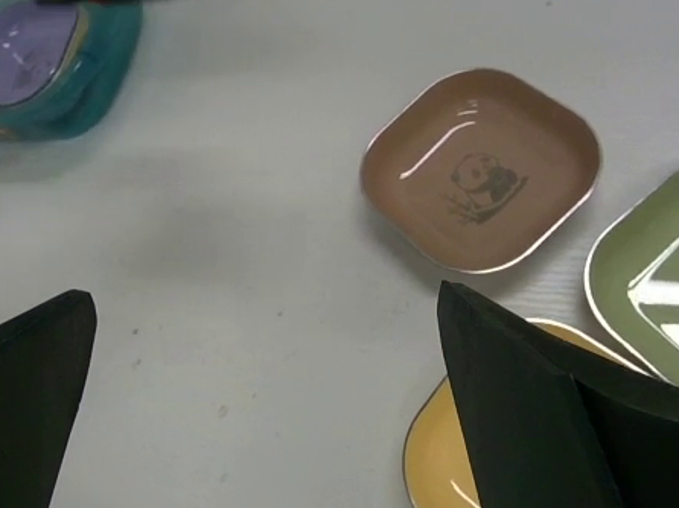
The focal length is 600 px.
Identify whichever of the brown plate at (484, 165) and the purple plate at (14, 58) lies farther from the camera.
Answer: The purple plate
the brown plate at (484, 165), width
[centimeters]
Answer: ~13.9cm
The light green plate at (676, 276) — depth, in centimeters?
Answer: ~36.8cm
